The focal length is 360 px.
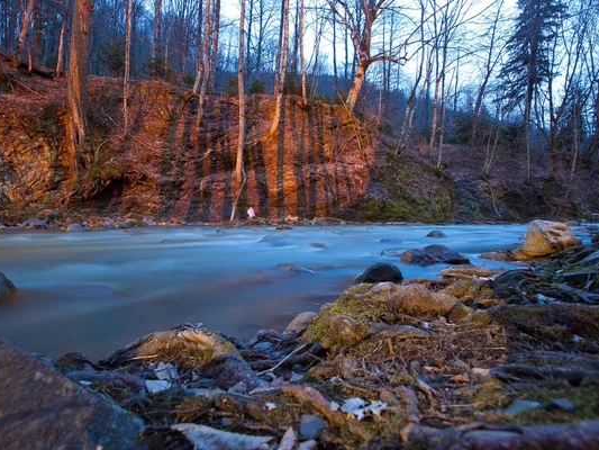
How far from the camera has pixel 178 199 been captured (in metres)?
13.7

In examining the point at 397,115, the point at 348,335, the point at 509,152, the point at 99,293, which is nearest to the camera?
the point at 348,335

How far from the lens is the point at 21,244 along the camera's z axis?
23.0 ft

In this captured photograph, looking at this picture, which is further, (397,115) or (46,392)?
(397,115)

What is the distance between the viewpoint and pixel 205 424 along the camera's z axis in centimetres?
117

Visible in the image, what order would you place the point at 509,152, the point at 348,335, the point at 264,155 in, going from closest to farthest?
1. the point at 348,335
2. the point at 264,155
3. the point at 509,152

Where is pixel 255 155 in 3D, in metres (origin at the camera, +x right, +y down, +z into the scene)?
(-1.94, -3.03, 15.81)

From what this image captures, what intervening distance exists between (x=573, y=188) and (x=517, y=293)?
75.8ft

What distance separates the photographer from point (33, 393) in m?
1.10

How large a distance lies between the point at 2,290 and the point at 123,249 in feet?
12.0

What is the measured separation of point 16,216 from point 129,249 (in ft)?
19.9

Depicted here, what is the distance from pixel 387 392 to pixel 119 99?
61.3ft

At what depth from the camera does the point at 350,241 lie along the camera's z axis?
8.96 metres

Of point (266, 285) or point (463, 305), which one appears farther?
point (266, 285)

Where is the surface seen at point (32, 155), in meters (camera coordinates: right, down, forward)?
(-9.25, -2.39, 12.20)

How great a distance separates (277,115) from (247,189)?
140 inches

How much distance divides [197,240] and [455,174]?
18.8 meters

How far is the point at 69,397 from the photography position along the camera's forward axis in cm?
112

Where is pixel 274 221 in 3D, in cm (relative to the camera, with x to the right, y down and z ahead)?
(-95, -15, 1362)

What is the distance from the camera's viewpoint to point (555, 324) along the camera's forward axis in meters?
1.73

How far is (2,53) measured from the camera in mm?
15734

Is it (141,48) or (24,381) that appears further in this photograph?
(141,48)

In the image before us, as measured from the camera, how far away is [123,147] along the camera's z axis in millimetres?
14154
